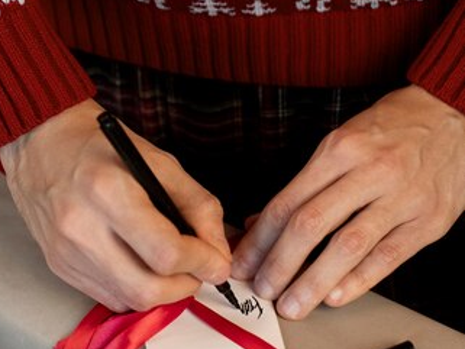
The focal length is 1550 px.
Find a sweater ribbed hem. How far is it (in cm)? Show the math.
Pixel: (248, 39)
Edge pixels: (54, 22), (457, 60)
Apparent span = √((457 − 54)² + (60 − 22)²) = 405 px
True span ≈ 29.5 cm
Depth = focal length × true span ÷ apparent span = 1550 × 29.5 ÷ 405 = 112.9 cm
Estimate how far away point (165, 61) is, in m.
1.172
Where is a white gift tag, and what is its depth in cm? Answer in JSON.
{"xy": [210, 345], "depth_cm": 95.9}
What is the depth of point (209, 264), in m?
0.956
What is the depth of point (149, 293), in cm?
94.7
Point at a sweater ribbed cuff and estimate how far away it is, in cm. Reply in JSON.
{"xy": [13, 76], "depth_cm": 103.0}
